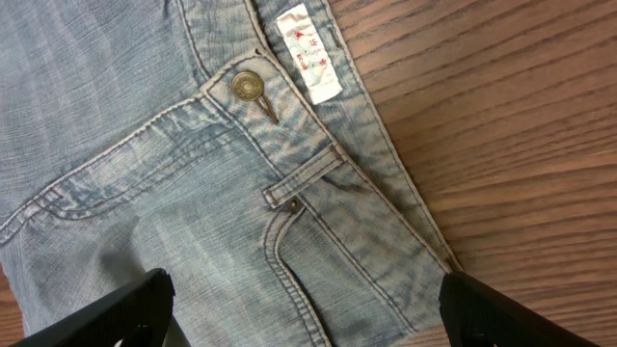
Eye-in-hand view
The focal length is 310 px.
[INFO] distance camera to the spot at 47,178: 22.7 cm
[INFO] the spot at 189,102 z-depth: 19.0 cm
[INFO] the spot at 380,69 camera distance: 17.1 cm
